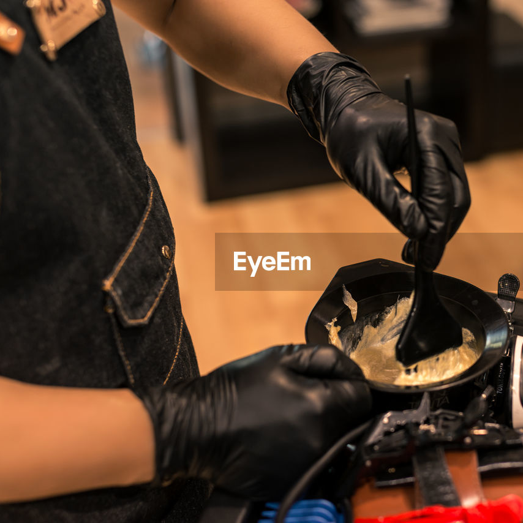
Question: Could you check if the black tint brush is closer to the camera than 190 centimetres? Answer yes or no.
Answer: Yes

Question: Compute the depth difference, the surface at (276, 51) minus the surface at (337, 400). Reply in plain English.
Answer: It's 19.1 centimetres deeper.

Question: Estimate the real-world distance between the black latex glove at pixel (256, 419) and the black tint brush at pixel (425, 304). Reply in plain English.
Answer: Estimated: 15.1 centimetres.

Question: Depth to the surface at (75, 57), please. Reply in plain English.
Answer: About 76.7 centimetres from the camera.

